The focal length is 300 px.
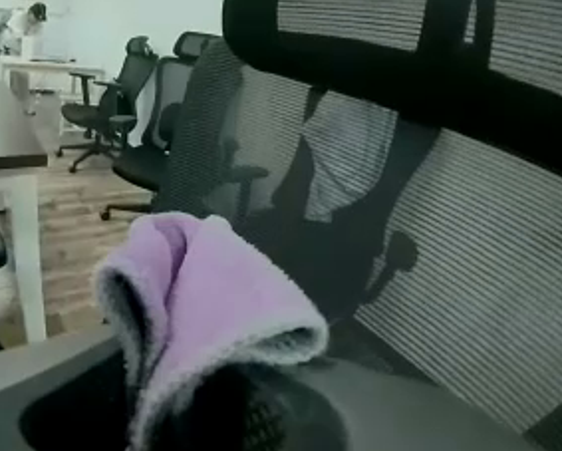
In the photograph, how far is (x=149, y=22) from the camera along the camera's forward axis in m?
1.996

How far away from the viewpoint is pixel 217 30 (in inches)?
63.51

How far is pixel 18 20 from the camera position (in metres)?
1.887

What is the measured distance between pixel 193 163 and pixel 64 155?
2.377 m

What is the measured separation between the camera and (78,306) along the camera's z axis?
3.300 feet

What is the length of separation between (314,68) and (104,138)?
2539mm

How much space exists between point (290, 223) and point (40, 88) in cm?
462.4

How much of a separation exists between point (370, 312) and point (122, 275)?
7.96 inches

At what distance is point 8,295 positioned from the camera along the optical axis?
2.850 feet

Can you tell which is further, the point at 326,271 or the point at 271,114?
the point at 271,114

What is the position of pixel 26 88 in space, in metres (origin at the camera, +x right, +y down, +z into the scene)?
(-3.261, -1.795, 2.735)

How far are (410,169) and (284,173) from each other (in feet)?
0.361

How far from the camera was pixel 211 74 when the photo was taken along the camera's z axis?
33.9 centimetres

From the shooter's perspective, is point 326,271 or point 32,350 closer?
point 32,350

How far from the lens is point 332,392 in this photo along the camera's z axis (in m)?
0.073

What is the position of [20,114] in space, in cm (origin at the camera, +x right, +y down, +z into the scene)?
(-62.5, -26.7, 51.8)

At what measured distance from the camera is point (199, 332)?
0.268 ft

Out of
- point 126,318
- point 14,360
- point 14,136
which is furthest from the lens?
point 14,136

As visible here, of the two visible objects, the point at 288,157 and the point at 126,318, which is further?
the point at 288,157

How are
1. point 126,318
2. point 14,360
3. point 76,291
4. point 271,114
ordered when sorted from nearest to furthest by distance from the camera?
point 14,360 → point 126,318 → point 271,114 → point 76,291

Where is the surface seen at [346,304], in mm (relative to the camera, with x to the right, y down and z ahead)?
(53, 62, 250)

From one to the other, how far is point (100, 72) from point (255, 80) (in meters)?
2.864

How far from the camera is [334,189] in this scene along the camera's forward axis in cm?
26.5
